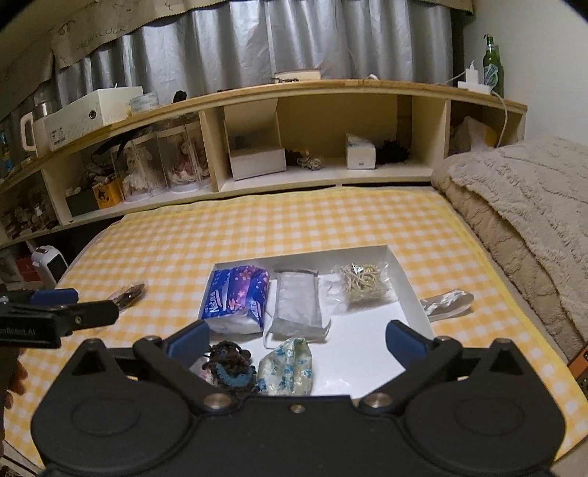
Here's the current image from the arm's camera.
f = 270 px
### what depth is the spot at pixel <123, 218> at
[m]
It's 0.748 metres away.

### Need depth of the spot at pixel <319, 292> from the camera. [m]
0.463 metres or so.

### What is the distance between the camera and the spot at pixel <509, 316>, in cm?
36.9 centimetres or so.

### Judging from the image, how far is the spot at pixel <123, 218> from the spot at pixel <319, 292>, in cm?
Straight line: 69.4 centimetres.

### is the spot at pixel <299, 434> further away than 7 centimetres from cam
No

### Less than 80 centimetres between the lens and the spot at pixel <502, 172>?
Yes

